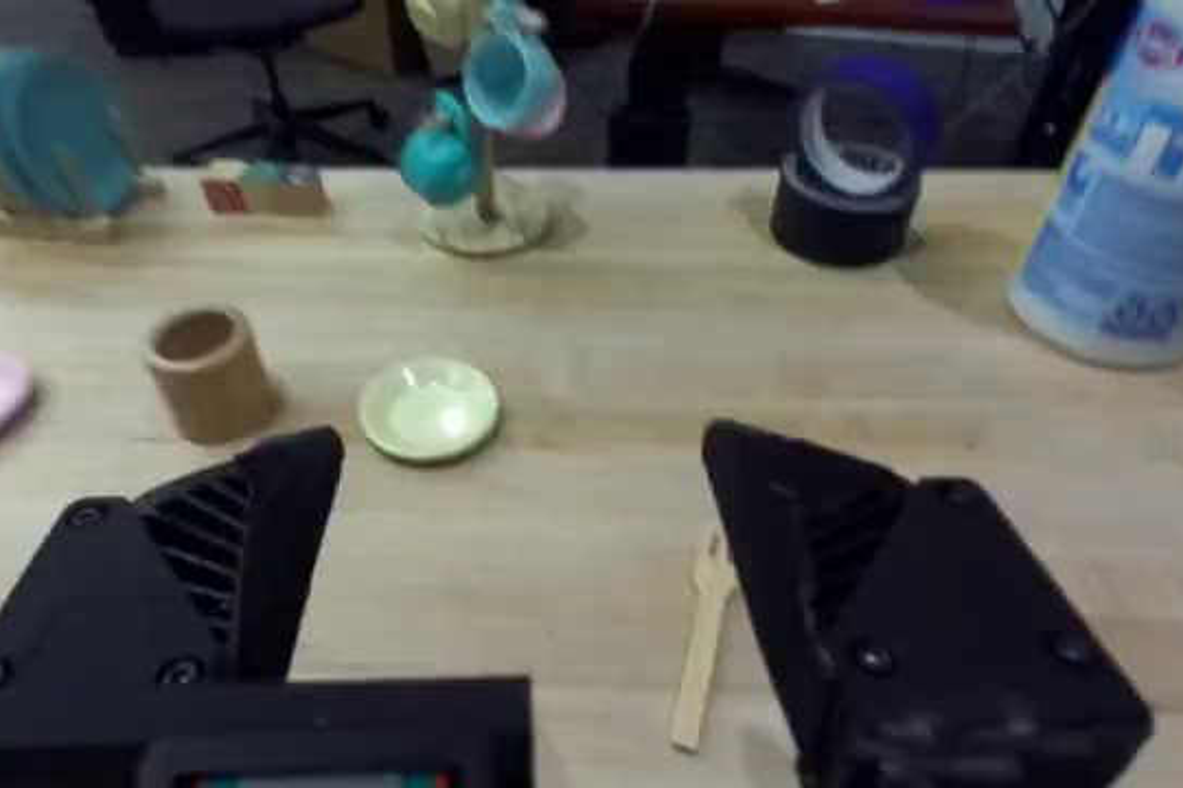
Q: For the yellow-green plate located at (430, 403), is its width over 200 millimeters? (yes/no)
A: no
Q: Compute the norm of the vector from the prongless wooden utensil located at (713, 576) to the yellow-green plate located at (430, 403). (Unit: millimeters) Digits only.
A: 188
